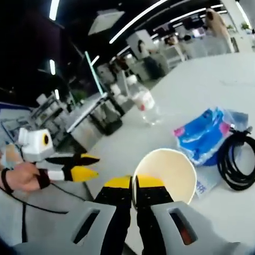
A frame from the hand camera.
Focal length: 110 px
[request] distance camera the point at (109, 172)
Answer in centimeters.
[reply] About 31.5 cm.
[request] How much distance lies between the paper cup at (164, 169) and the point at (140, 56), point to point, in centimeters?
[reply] About 396.9 cm.
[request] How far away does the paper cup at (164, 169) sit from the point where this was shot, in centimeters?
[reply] About 11.6 cm.
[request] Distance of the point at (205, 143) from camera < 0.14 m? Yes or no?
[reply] No.
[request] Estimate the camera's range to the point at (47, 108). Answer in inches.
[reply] About 131.6 in.
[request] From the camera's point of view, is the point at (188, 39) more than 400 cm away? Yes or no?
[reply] No.
